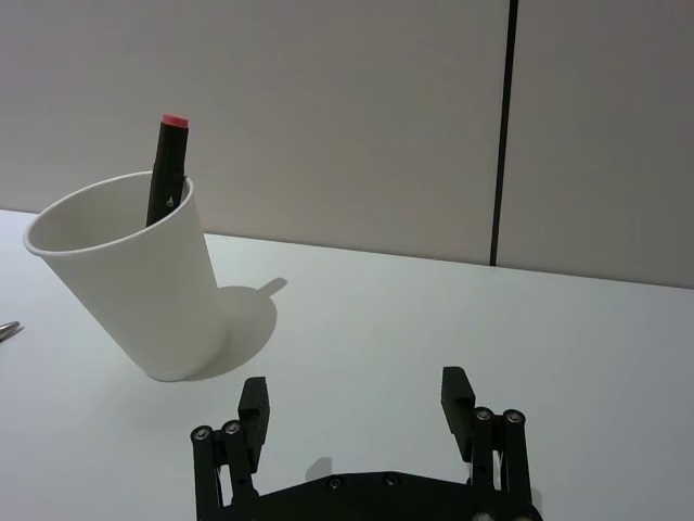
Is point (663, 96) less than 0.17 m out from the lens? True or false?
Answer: false
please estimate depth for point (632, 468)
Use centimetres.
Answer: approximately 22.0 cm
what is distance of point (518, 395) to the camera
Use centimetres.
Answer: approximately 25.5 cm
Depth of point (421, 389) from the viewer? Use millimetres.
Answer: approximately 266 mm
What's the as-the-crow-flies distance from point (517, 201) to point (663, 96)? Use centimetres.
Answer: approximately 10.0 cm
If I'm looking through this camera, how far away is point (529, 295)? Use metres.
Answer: approximately 0.304 m
